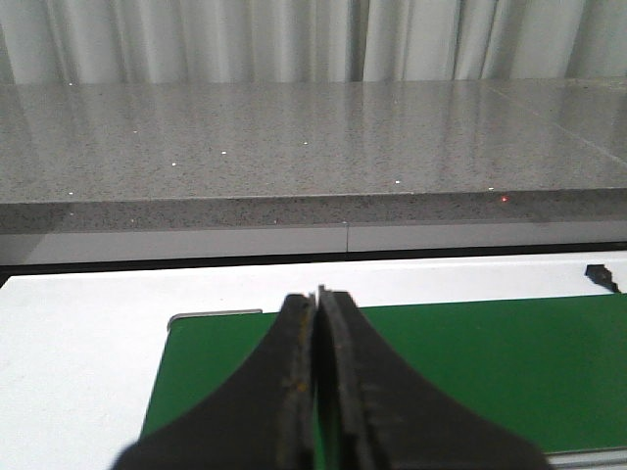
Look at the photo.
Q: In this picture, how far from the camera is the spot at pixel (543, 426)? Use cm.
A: around 31.3 centimeters
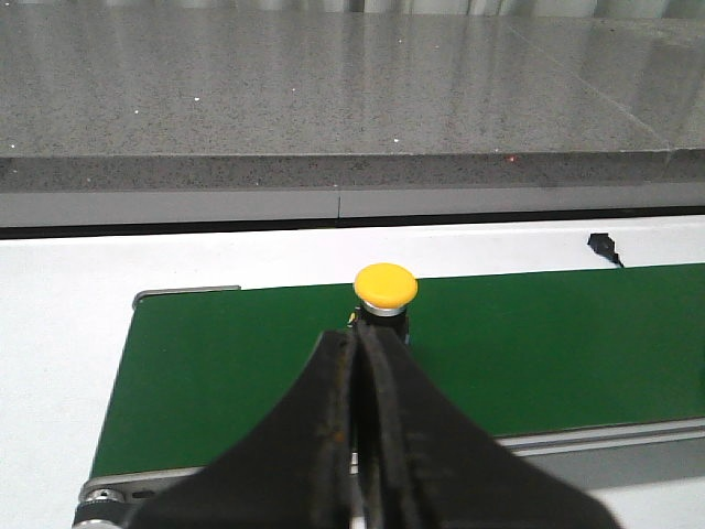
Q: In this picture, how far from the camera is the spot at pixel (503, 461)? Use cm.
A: around 6.8 centimeters
